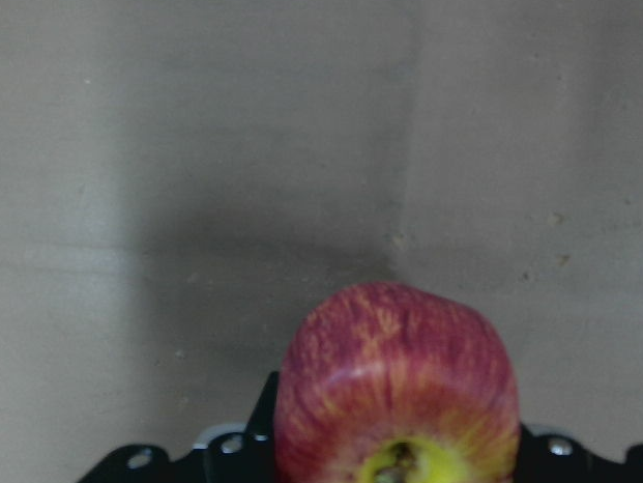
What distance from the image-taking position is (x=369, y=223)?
6.23 inches

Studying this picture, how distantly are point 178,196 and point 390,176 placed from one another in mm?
71

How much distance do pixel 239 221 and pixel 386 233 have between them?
5.0 cm

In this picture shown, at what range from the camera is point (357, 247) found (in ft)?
0.526

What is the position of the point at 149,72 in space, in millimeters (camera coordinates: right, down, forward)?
(-55, -55, 155)

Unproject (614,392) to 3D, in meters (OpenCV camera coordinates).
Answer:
(0.100, 0.051, 0.162)

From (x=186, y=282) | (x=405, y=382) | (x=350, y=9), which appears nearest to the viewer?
(x=405, y=382)

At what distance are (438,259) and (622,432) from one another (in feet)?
0.294

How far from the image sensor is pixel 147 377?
178 millimetres

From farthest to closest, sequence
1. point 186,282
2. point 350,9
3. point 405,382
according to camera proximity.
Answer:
1. point 186,282
2. point 350,9
3. point 405,382

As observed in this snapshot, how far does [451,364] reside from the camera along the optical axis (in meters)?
0.106

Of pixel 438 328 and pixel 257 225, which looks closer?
pixel 438 328

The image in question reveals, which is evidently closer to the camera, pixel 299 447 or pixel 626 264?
pixel 299 447

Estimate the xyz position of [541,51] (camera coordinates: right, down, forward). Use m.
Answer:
(0.066, -0.057, 0.143)

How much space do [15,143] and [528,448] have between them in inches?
7.17

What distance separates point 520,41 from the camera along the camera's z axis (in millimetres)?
143

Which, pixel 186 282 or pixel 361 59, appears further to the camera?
pixel 186 282

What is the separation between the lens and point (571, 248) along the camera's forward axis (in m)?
0.154

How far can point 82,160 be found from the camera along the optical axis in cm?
16.4

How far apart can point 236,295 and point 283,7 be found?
3.73 inches

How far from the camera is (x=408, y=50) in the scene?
0.480 ft

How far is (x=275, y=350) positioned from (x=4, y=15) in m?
0.143

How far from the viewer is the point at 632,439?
0.541ft
